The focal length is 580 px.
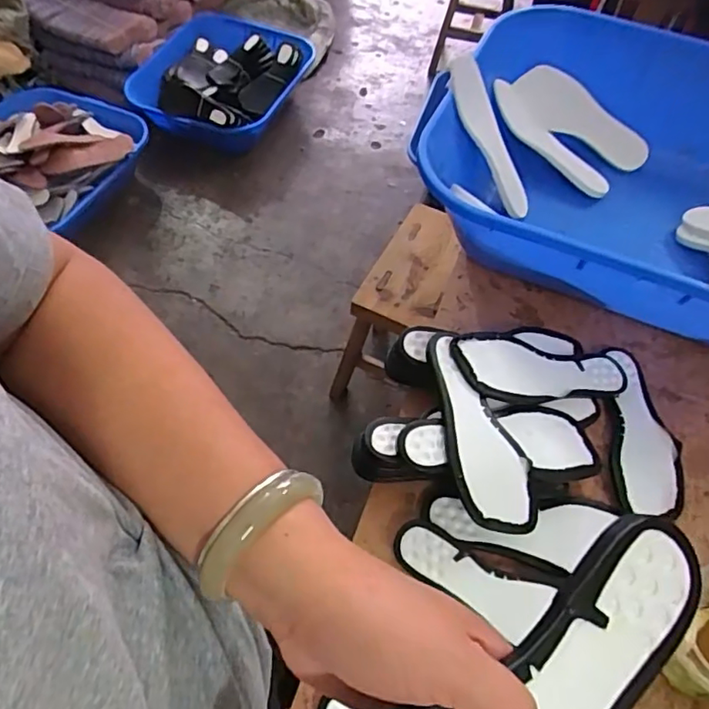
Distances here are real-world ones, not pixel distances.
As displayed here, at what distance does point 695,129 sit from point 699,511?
0.648 metres

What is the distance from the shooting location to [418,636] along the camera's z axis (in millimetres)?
213

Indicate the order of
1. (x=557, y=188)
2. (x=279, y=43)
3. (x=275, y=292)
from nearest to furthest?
1. (x=557, y=188)
2. (x=275, y=292)
3. (x=279, y=43)

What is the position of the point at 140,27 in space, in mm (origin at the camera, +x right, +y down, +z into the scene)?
(-765, -1170, 2070)

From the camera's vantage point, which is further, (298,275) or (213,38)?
(213,38)

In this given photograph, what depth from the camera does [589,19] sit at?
92.7cm

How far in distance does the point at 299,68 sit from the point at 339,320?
981mm

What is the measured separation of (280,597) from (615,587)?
0.146 meters

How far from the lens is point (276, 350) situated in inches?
63.56

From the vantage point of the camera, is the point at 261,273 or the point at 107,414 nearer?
the point at 107,414

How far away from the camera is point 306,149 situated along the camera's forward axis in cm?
208.0

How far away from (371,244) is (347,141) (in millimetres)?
593

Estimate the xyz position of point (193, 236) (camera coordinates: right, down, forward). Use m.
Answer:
(-0.503, -0.368, 1.814)

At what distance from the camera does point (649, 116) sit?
97.7cm

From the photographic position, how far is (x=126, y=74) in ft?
6.699

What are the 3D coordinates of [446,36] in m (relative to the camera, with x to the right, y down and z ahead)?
(0.347, -1.199, 2.184)

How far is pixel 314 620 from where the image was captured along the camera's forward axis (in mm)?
228

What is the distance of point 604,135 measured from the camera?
3.176 ft

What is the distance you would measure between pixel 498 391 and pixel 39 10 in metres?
2.285

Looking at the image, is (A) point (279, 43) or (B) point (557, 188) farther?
(A) point (279, 43)

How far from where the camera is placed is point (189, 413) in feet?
0.912

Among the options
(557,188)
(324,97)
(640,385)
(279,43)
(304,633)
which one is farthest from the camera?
(324,97)
